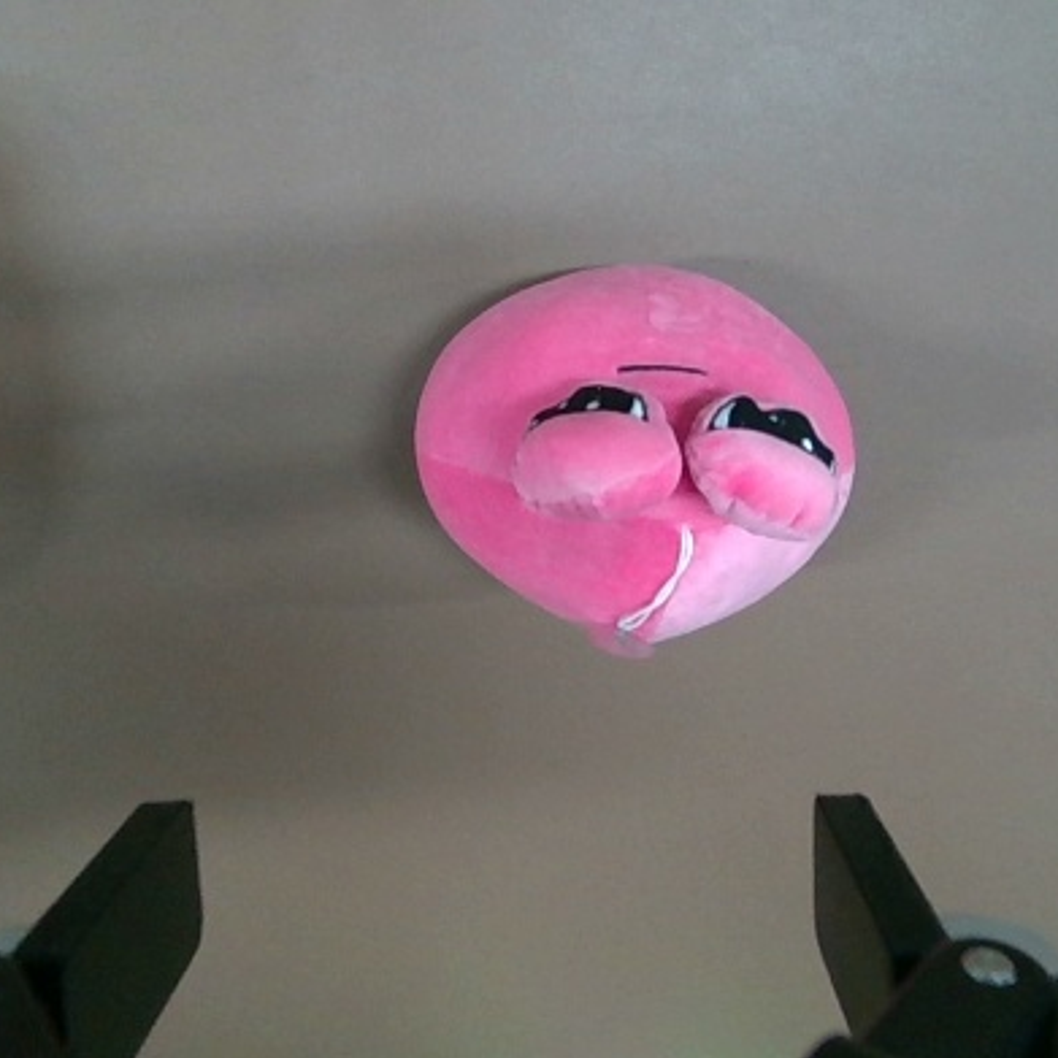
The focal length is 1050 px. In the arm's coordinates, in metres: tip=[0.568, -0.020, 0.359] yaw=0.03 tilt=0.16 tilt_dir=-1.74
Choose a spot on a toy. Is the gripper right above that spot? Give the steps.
Toy: at (637, 445)
Where the gripper would land: (552, 474)
Error right in the picture ~ 0.026 m
Error up in the picture ~ 0.010 m
Picture right, in the arm's axes = (cos(yaw), sin(yaw)) = (cos(0.03), sin(0.03)) = (1.000, 0.030)
Picture up, in the arm's axes = (-sin(yaw), cos(yaw)) = (-0.030, 1.000)
Move = error right * picture right + error up * picture up = 0.026 * (1.000, 0.030) + 0.010 * (-0.030, 1.000) = (0.026, 0.011) m
New position = tip + move = (0.568, -0.020) + (0.026, 0.011) = (0.594, -0.009) m
Length of the move = sqrt(0.026**2 + 0.011**2) = 0.028 m
Lined up (within 0.02 m)? 0.028 >= 0.02, so no
